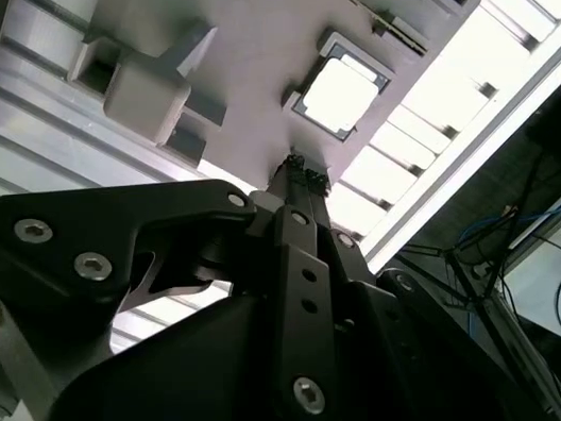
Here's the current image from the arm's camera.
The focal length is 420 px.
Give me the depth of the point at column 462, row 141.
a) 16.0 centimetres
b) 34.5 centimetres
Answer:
b) 34.5 centimetres
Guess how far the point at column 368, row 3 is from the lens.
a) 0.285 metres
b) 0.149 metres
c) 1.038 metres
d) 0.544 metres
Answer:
a) 0.285 metres
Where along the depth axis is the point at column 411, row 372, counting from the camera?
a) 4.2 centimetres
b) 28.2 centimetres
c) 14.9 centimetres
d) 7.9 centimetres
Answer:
d) 7.9 centimetres
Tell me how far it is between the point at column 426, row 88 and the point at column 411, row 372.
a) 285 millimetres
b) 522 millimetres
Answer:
a) 285 millimetres
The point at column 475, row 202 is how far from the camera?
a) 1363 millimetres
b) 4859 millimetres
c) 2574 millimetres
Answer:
a) 1363 millimetres
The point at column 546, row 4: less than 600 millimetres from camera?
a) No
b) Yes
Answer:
b) Yes
